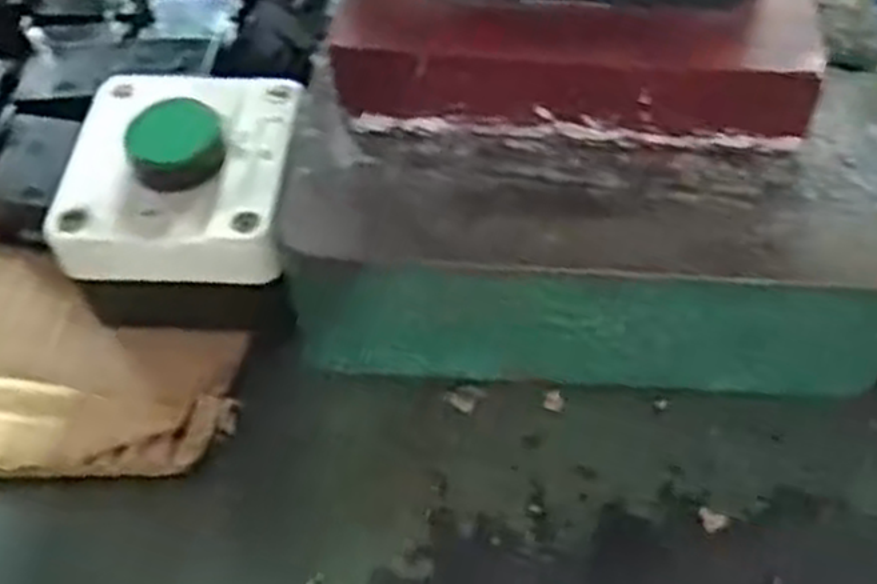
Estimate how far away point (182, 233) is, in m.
0.30
